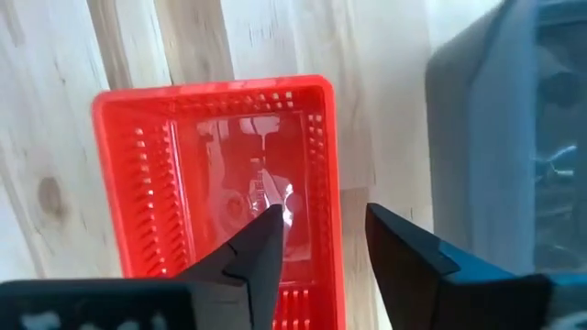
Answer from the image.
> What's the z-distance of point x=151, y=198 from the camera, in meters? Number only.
0.172
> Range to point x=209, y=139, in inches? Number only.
8.0
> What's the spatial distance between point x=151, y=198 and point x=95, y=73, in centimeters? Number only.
10.5
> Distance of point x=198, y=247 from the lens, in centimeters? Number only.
21.6
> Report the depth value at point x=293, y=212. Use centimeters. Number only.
21.2
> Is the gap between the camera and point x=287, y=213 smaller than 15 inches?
yes
